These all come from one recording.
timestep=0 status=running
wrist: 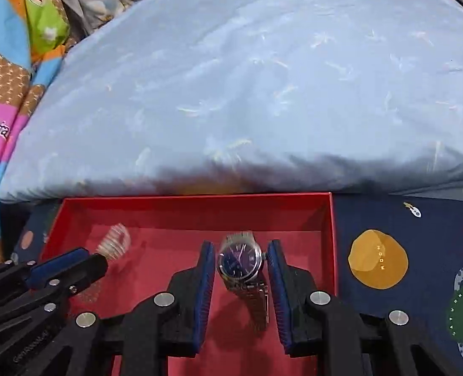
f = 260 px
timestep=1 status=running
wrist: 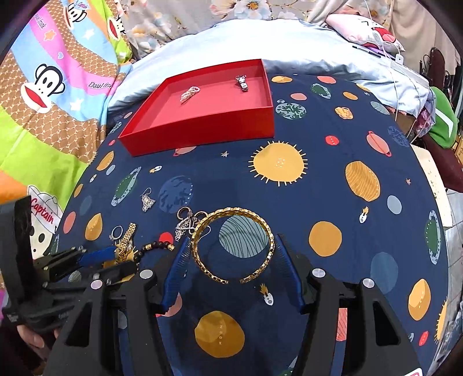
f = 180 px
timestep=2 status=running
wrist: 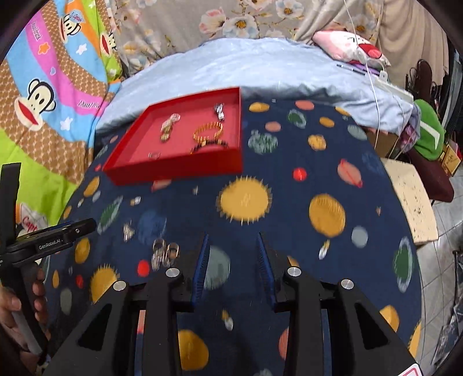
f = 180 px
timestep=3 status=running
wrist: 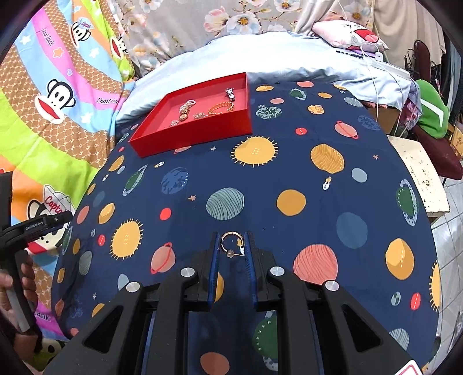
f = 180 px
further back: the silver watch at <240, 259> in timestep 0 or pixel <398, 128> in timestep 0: pixel <398, 128> in timestep 0
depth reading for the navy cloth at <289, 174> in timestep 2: 24 cm
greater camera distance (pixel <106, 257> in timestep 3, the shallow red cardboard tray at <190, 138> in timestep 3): the shallow red cardboard tray at <190, 138> in timestep 3
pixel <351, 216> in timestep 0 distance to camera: 19 cm
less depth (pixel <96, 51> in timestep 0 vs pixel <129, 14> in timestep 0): pixel <96, 51> in timestep 0
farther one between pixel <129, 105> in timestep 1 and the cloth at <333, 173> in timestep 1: pixel <129, 105> in timestep 1
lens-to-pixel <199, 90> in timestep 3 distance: 43 cm
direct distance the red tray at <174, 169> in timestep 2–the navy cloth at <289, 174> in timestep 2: 17 cm
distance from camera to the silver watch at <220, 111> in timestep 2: 36 cm
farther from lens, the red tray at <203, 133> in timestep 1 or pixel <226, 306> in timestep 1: the red tray at <203, 133> in timestep 1
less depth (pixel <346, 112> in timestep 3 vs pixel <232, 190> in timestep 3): pixel <232, 190> in timestep 3
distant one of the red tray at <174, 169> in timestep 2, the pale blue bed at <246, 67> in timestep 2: the pale blue bed
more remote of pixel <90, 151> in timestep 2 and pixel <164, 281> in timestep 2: pixel <90, 151> in timestep 2
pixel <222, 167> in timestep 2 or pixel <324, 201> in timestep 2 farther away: pixel <222, 167> in timestep 2
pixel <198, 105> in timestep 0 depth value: 26 cm
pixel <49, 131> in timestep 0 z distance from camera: 34 cm
